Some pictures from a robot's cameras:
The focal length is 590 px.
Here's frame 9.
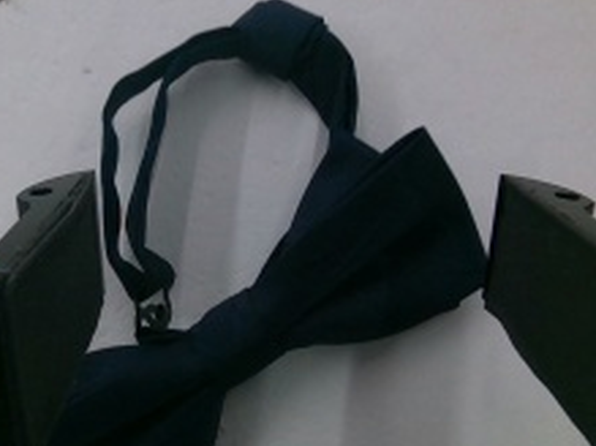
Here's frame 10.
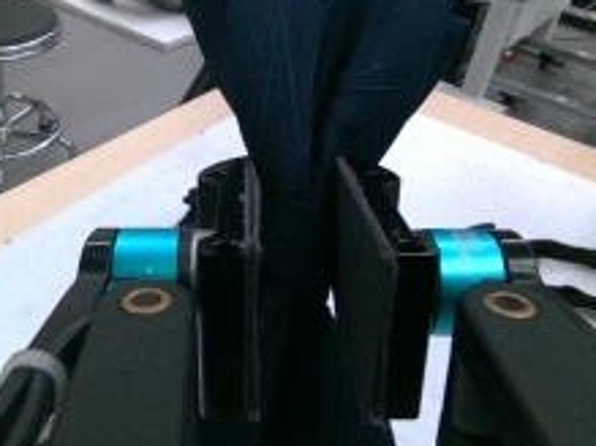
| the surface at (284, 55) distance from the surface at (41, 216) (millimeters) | 384 |
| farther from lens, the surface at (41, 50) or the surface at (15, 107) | surface at (15, 107) |
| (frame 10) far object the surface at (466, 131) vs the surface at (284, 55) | surface at (466, 131) |
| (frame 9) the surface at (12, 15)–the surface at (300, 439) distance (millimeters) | 156 |
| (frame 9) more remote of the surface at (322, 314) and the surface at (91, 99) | surface at (91, 99) |
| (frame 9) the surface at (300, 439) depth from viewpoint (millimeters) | 151 |
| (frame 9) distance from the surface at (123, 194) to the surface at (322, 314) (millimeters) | 69 |
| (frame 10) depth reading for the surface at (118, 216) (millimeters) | 418 |
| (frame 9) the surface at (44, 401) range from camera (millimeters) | 76 |
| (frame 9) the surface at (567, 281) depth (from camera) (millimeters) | 87 |
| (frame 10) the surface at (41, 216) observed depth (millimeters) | 433 |
